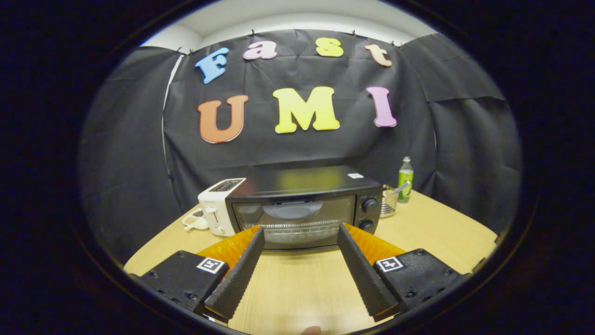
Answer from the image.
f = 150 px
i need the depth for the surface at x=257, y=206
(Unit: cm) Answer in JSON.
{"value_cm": 27.7}

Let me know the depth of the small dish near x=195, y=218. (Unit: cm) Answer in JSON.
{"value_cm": 46.3}

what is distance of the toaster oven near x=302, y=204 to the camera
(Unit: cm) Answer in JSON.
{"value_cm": 27.6}

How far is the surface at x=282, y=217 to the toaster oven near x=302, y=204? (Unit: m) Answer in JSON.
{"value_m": 0.047}

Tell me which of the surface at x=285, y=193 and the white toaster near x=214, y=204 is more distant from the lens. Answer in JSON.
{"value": "white toaster near x=214, y=204"}

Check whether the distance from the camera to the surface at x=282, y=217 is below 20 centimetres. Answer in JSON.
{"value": false}

